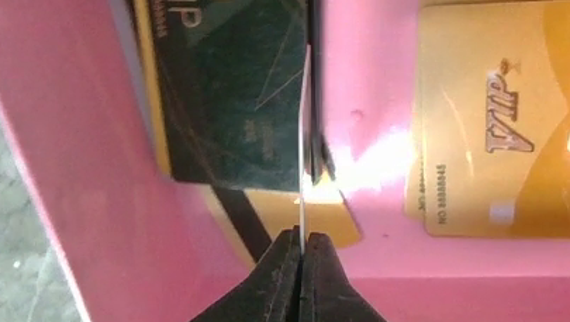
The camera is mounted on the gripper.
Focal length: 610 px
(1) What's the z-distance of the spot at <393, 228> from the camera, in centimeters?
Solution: Around 23.4 cm.
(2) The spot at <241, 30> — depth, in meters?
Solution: Maybe 0.202 m.
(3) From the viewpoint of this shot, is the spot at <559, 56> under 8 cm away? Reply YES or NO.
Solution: NO.
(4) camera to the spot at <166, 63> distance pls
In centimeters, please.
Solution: Looks like 21.3 cm.
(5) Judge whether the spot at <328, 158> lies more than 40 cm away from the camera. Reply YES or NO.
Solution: NO.
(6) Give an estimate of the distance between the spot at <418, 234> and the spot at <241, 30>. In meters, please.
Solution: Roughly 0.102 m in a straight line.
